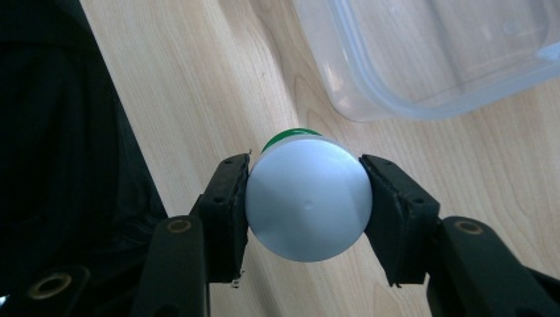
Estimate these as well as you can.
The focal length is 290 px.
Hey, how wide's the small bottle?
The true width of the small bottle is 3.9 centimetres.

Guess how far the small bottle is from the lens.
From the viewpoint of this photo, the small bottle is 8.6 centimetres away.

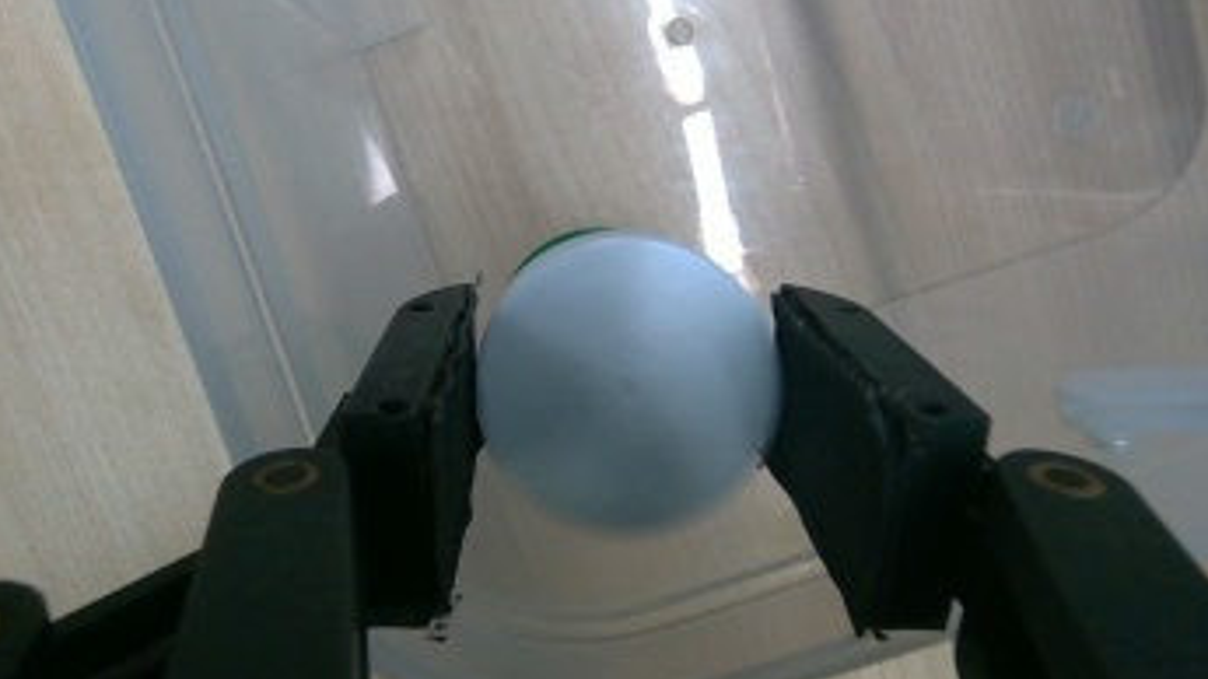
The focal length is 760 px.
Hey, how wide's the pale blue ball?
The true width of the pale blue ball is 3.6 centimetres.

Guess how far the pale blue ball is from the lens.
From the viewpoint of this photo, the pale blue ball is 8.7 centimetres away.

